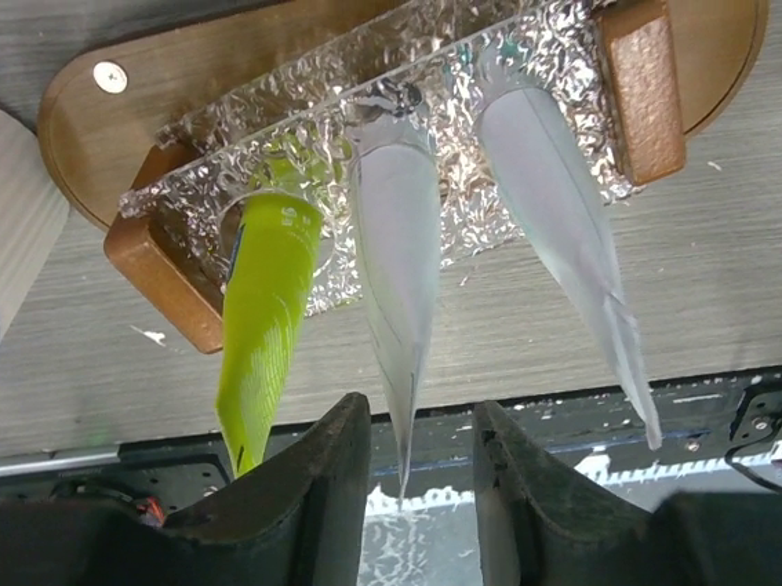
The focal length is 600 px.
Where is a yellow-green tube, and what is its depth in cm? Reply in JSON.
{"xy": [276, 247], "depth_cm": 18.8}
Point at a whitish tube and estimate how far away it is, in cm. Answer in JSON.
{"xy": [393, 168], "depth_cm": 18.3}
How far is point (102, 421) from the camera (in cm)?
41.6
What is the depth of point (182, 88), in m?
0.239
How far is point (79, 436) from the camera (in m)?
0.425
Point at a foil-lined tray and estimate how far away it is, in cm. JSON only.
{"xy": [297, 150], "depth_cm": 19.4}
